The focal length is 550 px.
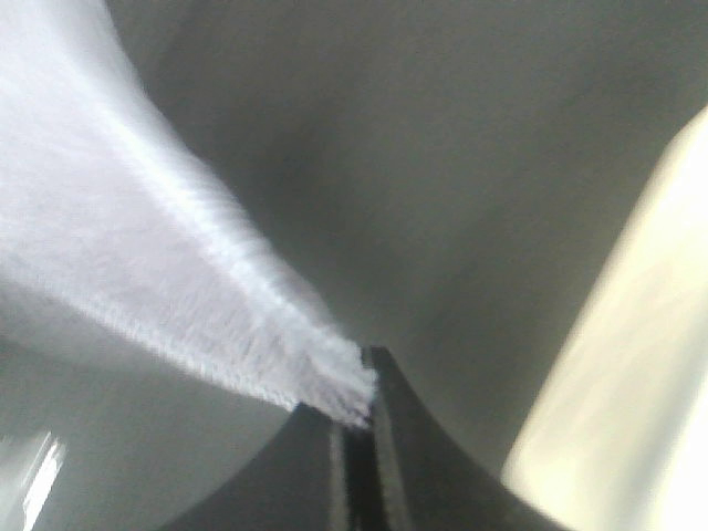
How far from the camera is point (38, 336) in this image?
0.381 metres

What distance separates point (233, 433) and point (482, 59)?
32.4 cm

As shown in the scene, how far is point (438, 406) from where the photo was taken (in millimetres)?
373

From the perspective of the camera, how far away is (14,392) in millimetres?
373

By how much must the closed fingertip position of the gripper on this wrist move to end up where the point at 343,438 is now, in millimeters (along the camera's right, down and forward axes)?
(-2, -2, -35)

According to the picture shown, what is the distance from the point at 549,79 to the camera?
41.9 cm

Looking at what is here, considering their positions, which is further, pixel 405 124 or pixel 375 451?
pixel 405 124

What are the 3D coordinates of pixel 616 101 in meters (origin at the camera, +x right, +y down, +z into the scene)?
(0.196, -0.108, 0.416)

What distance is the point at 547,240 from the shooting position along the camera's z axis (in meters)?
0.396

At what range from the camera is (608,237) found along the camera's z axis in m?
0.397

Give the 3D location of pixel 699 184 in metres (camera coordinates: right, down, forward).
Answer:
(0.246, -0.044, 0.398)

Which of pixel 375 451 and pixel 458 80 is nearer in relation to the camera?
pixel 375 451

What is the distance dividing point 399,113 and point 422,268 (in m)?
0.118

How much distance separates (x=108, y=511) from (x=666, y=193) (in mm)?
436

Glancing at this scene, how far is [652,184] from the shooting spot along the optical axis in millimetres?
404

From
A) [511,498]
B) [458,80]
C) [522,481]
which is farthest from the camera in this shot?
[458,80]

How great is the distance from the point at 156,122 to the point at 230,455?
245mm

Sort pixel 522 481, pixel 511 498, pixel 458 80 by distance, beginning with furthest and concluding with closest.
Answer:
1. pixel 458 80
2. pixel 522 481
3. pixel 511 498

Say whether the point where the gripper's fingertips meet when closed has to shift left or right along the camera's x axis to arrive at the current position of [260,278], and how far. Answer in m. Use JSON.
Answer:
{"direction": "left", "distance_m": 0.067}

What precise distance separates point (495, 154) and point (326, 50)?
0.491 ft

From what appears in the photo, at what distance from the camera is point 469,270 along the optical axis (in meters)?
0.392

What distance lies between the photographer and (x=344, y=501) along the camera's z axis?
0.067m

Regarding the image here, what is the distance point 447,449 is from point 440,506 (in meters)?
0.015

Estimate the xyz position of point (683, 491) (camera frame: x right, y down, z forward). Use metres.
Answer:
(0.210, 0.156, 0.355)

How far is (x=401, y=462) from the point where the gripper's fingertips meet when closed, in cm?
4.6

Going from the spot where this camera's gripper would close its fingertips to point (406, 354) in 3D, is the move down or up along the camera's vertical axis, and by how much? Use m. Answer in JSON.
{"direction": "down", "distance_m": 0.043}

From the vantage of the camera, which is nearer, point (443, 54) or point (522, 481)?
point (522, 481)
